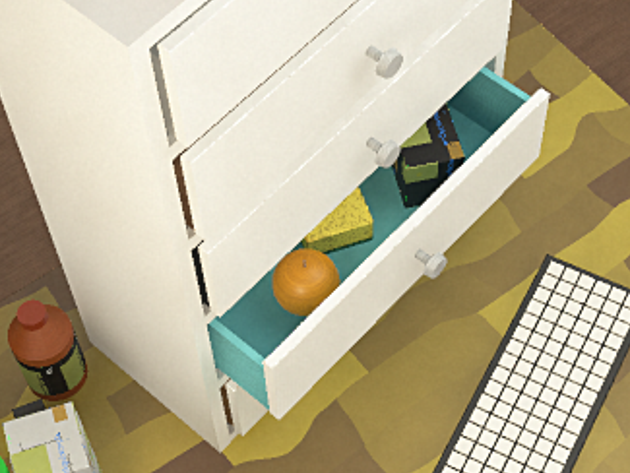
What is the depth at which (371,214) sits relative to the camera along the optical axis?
1491mm

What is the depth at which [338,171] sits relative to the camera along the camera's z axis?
129.6 cm

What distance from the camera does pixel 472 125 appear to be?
1549 mm

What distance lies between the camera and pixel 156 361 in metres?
1.445

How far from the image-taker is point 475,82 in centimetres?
149.5

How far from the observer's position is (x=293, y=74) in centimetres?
111.9

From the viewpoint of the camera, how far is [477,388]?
153.0cm

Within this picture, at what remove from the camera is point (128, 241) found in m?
1.231

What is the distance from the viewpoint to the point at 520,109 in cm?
142.0
